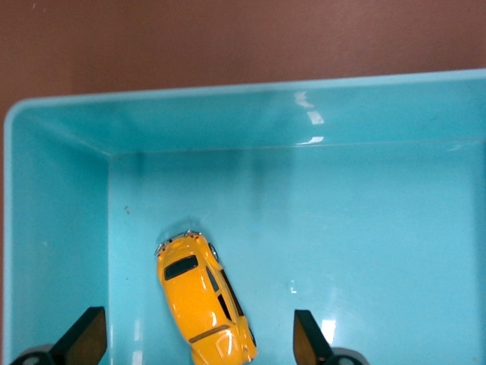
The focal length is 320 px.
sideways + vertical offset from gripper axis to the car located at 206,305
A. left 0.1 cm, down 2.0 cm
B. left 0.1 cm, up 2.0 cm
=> A.
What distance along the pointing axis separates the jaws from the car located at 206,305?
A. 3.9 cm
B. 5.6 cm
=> B.
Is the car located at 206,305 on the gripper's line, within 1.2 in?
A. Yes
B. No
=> A.
